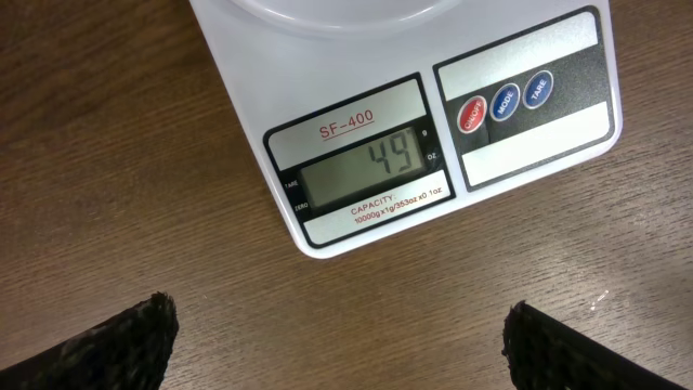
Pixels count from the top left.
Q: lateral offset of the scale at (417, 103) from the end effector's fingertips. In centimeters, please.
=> right 3.0 cm
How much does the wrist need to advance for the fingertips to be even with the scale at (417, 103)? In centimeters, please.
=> 7.6 cm
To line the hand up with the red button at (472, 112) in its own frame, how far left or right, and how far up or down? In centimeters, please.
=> right 5.3 cm, up 3.9 cm
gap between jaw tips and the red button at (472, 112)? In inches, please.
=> 4.0 in
